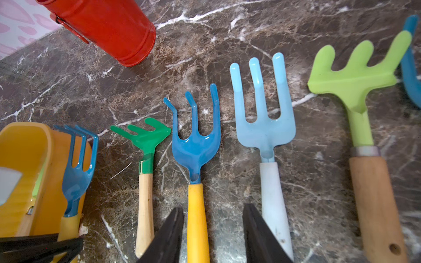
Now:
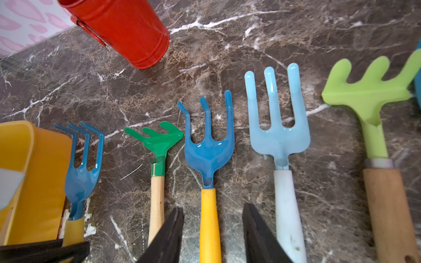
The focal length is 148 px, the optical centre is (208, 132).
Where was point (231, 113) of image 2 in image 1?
[218, 107]
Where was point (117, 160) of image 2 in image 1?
[107, 159]
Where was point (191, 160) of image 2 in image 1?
[178, 157]
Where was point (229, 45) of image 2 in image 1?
[215, 38]
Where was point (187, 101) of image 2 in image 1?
[174, 97]
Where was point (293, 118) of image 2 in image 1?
[279, 109]
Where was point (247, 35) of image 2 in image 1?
[232, 26]
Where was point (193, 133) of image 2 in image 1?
[180, 128]
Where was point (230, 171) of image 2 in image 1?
[218, 166]
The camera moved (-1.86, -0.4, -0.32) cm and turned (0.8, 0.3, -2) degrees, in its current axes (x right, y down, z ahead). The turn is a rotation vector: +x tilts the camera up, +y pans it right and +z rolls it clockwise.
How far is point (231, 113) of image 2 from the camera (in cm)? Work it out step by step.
Match in image 1: (218, 107)
Lens distortion: small
Without the rotation = (218, 107) rotated by (-0.8, -0.3, 2) degrees = (218, 109)
Shift in x = 218 - 231 = -13 px
Pixels from centre = 218 - 208 = 10 px
Depth = (focal length * move right - pixels from centre * move ahead) / shift = (148 * (-1.86) - 10 * (-0.32)) / (-13) = (-275.28 - (-3.2)) / (-13) = -272.08 / (-13) = 20.9 cm
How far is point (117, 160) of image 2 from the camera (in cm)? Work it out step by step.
Match in image 1: (107, 159)
Lens distortion: small
Without the rotation = (107, 159) rotated by (-0.8, -0.3, 2) degrees = (105, 158)
Shift in x = 105 - 117 = -12 px
Pixels from centre = 105 - 208 = -103 px
Depth = (focal length * move right - pixels from centre * move ahead) / shift = (148 * (-1.86) - (-103) * (-0.32)) / (-12) = (-275.28 - 32.96) / (-12) = -308.24 / (-12) = 25.7 cm
